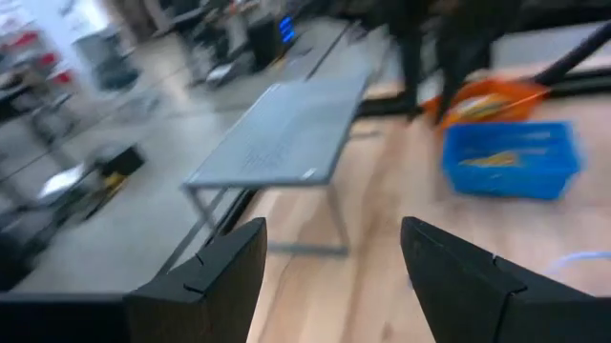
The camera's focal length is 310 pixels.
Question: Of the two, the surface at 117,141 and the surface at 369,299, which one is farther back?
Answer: The surface at 117,141.

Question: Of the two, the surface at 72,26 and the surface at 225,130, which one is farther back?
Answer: The surface at 72,26.

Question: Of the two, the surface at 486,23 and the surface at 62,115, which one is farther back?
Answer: The surface at 62,115.

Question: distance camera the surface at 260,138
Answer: About 47 centimeters.

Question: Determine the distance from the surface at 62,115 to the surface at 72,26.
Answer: About 197 centimeters.

